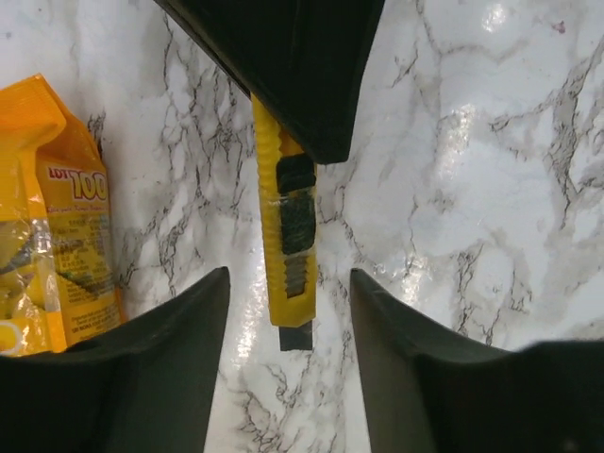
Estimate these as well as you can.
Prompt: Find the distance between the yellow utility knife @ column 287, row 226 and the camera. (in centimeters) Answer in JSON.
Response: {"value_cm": 13.9}

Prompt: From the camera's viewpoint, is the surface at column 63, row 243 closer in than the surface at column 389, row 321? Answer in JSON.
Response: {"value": false}

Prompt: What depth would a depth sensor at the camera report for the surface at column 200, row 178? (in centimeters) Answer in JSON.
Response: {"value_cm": 25.0}

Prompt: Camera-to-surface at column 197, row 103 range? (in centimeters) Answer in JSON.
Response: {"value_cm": 24.6}

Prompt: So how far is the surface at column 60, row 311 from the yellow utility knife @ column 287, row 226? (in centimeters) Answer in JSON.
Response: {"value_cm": 14.1}

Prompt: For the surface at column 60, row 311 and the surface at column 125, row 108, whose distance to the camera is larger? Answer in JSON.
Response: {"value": "surface at column 125, row 108"}

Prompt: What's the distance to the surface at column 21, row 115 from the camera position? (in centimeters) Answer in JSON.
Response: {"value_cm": 21.2}

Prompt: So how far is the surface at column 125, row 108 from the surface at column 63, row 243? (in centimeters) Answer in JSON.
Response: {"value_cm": 10.3}

